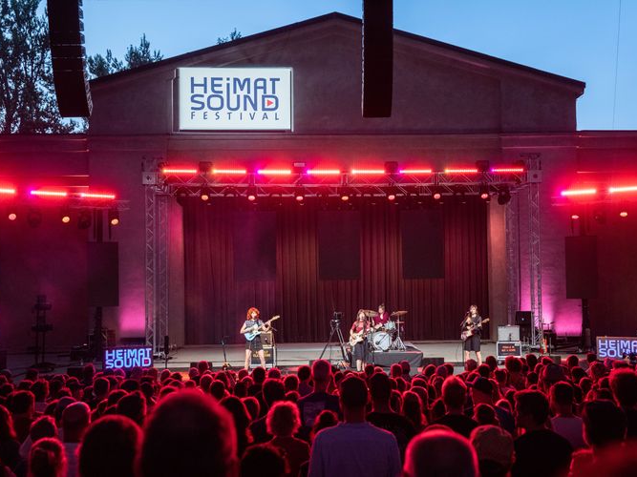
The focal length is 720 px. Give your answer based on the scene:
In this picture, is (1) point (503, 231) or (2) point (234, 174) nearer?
(2) point (234, 174)

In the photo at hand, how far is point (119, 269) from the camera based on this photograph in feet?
73.9

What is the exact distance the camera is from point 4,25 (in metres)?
35.6

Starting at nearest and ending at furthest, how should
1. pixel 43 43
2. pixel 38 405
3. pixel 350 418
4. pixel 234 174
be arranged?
pixel 350 418 → pixel 38 405 → pixel 234 174 → pixel 43 43

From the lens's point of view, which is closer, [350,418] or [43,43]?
[350,418]

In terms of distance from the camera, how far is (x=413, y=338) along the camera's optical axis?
26.2 meters

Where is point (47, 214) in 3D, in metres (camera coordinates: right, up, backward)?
(-9.34, 0.84, -24.91)

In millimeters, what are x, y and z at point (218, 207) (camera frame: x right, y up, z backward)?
(-3646, 1130, -26151)

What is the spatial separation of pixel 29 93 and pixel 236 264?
57.0 feet

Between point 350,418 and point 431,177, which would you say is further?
point 431,177

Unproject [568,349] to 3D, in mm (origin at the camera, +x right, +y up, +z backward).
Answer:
(7778, -3458, -22055)

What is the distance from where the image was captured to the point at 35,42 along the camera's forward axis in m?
35.6

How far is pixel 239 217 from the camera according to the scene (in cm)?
2530

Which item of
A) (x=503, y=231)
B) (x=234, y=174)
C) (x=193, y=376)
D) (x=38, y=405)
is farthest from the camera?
(x=503, y=231)

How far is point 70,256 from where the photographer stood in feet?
81.7

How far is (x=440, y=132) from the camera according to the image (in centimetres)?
2300

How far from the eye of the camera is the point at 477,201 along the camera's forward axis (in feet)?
85.2

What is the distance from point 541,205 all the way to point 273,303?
10.1m

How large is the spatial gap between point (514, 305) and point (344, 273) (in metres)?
5.74

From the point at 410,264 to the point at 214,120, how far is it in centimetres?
812

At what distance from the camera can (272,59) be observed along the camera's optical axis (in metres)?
23.2

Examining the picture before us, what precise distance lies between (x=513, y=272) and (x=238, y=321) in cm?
995

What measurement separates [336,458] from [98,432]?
1.73 meters
